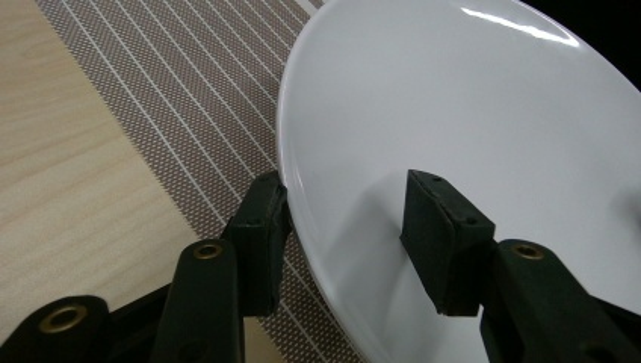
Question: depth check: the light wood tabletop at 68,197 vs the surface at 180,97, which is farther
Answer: the surface at 180,97

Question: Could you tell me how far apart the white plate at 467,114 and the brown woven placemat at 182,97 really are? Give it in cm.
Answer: roughly 14.4 cm

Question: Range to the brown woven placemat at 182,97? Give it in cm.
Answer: roughly 17.6 cm

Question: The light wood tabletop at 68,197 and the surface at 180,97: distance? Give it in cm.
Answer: roughly 7.2 cm

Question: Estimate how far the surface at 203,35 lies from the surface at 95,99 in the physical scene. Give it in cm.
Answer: roughly 7.5 cm

